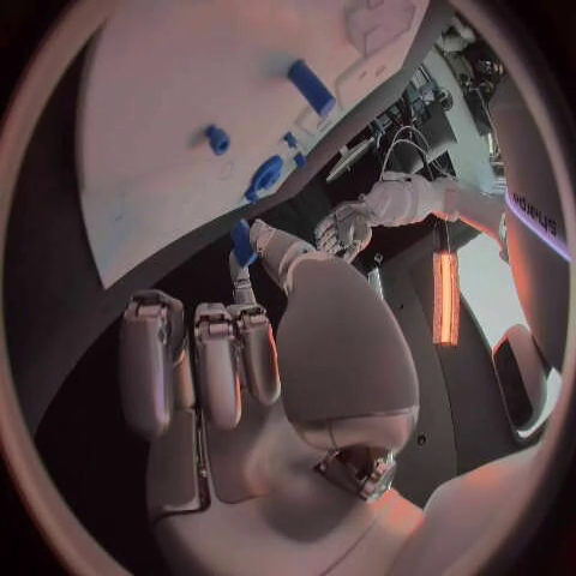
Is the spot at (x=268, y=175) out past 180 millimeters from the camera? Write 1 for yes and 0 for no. 1
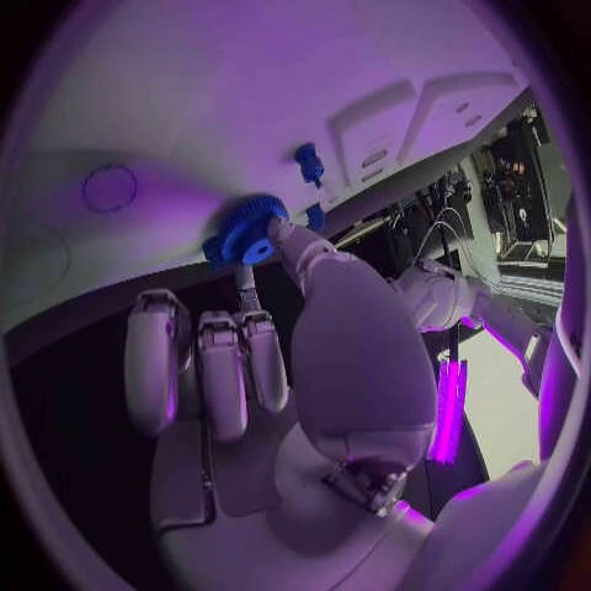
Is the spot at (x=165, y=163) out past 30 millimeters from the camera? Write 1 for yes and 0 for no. 1
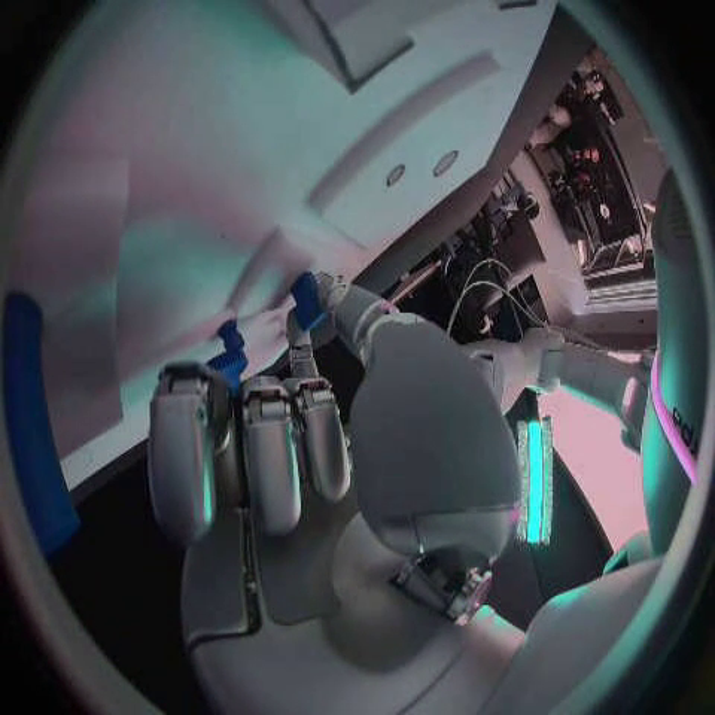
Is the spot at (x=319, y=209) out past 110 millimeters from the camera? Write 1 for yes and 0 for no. 0
